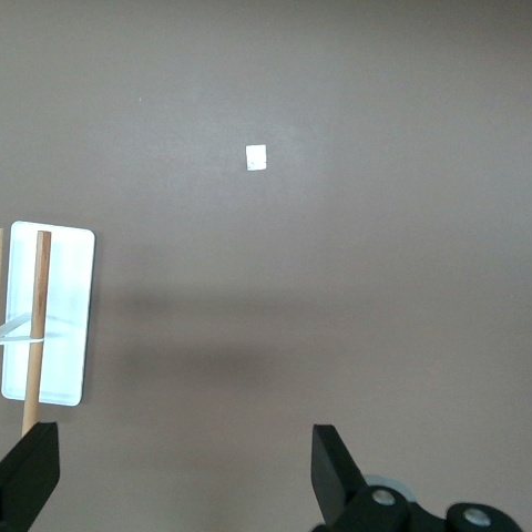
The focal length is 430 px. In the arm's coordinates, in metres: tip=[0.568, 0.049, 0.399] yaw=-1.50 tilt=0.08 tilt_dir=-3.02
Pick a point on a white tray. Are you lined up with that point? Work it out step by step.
White tray: at (68, 311)
Spot straight below the gripper: (205, 267)
Offset right in the image: about -0.181 m
Offset up in the image: about -0.055 m
Image right, in the arm's axes = (cos(yaw), sin(yaw)) = (cos(-1.50), sin(-1.50)) = (0.071, -0.997)
Image up, in the arm's axes = (-sin(yaw), cos(yaw)) = (0.997, 0.071)
Move = offset right * image right + offset up * image up = -0.181 * (0.071, -0.997) + (-0.055) * (0.997, 0.071) = (-0.068, 0.177) m
New position = tip + move = (0.568, 0.049) + (-0.068, 0.177) = (0.500, 0.226) m
Length of the move = sqrt((-0.068)^2 + 0.177^2) = 0.190 m
Lined up (within 0.02 m)? 0.190 >= 0.02, so no
